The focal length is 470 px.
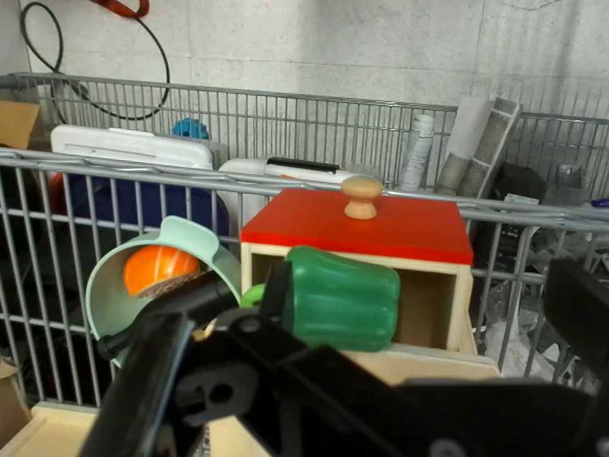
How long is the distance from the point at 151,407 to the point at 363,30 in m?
0.948

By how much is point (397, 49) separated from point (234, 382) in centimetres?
91.8

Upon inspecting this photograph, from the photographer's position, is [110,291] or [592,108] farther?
[592,108]

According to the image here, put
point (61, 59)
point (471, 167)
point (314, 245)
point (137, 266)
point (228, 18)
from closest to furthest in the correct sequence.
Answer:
point (314, 245) → point (137, 266) → point (471, 167) → point (228, 18) → point (61, 59)

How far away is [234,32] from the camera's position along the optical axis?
983 mm

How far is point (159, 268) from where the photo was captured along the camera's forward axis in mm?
320

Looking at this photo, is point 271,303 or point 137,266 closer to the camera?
point 271,303

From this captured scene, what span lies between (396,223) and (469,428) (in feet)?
0.566

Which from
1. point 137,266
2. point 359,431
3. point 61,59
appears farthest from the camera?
point 61,59

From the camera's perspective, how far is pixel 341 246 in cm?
22.3

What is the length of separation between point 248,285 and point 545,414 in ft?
0.569

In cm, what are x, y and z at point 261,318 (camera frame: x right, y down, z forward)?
(-1.1, 2.3, 11.9)

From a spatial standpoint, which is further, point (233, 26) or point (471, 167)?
point (233, 26)

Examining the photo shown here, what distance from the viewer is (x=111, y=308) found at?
0.343 m

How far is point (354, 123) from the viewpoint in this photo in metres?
0.919

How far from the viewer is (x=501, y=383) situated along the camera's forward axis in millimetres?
93

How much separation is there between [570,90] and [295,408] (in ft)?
3.212

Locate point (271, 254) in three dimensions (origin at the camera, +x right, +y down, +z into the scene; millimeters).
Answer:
(-16, 13, 231)

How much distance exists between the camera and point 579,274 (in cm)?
13.6

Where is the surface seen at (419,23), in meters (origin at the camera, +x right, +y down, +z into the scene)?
(0.224, -0.400, 0.894)

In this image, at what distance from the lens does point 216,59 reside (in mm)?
1010

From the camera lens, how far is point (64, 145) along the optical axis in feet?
2.674

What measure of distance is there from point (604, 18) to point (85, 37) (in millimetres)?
1060
